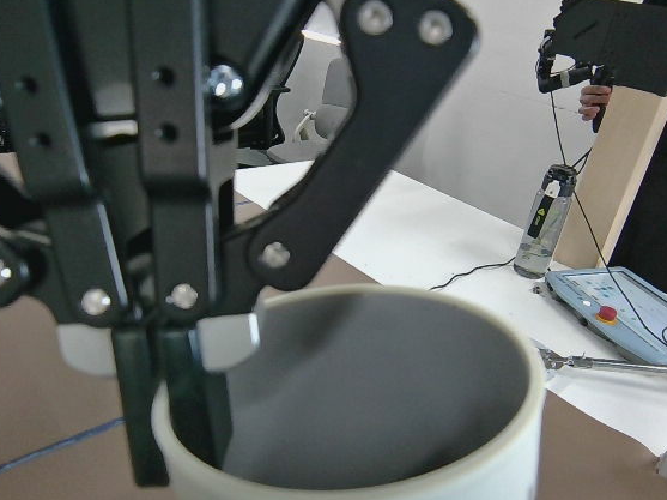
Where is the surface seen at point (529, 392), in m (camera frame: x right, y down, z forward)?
(0.044, 0.032, 0.125)

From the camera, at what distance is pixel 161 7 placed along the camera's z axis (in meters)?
0.098

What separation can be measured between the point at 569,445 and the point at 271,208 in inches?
23.08

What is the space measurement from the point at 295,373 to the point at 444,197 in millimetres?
1452

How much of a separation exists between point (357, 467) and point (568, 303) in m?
0.971

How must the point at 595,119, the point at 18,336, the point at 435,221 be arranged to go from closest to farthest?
1. the point at 18,336
2. the point at 595,119
3. the point at 435,221

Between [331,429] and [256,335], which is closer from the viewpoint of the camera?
[256,335]

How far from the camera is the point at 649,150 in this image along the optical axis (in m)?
1.133

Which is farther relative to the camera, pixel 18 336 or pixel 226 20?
pixel 18 336

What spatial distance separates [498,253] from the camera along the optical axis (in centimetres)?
127.6

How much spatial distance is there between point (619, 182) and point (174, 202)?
121.6 cm

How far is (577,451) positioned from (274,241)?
1.924 feet

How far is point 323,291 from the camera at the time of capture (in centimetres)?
17.2

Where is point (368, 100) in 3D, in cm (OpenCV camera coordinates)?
(0.7, -2.9, 10.6)

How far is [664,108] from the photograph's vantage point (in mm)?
1091

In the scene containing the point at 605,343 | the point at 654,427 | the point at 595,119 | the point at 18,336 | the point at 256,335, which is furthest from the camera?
the point at 595,119

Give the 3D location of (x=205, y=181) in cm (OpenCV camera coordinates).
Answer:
(-2.5, -1.3, 10.9)

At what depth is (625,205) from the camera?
46.76 inches

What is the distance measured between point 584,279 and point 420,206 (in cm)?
47.6

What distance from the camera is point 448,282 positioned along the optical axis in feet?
3.657

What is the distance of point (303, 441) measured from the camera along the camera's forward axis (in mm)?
179

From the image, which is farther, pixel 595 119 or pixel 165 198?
pixel 595 119

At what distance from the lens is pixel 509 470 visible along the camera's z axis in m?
0.110
